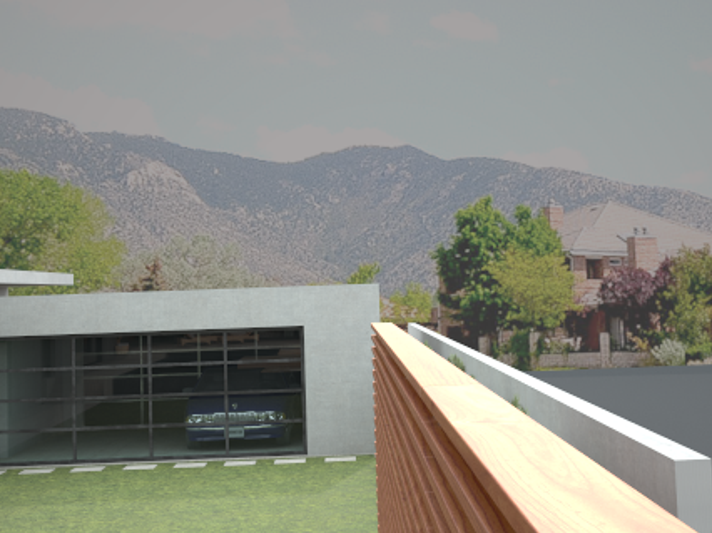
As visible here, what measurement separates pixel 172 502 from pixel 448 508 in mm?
17200

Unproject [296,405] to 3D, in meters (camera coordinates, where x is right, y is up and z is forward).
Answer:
(-0.97, -2.28, 24.83)

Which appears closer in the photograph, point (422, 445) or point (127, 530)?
point (422, 445)

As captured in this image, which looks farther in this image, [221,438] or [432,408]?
[221,438]

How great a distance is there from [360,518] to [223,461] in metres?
7.32

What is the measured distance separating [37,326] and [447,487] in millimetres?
22245

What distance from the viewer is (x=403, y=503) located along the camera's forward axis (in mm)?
5323

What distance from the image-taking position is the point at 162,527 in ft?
57.2

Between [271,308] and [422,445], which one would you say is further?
[271,308]

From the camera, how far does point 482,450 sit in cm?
220

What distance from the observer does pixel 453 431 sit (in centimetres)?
257

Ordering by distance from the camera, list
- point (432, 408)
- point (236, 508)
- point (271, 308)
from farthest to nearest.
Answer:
point (271, 308)
point (236, 508)
point (432, 408)

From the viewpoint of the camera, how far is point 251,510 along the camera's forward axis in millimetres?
18532

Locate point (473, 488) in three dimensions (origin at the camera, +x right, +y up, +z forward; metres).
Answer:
(0.19, -0.36, 2.43)

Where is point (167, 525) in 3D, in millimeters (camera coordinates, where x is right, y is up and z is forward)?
(-2171, -2981, 17538)

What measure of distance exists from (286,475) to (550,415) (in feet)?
35.7

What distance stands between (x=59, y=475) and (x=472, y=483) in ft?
70.9

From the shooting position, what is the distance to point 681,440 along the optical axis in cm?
2949

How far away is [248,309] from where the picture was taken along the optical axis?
2471 cm

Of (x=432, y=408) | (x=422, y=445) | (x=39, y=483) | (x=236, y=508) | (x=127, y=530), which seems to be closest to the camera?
(x=432, y=408)

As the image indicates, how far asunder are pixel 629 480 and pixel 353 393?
1626cm

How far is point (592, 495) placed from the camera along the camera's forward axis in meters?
1.70

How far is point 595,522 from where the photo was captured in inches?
59.4
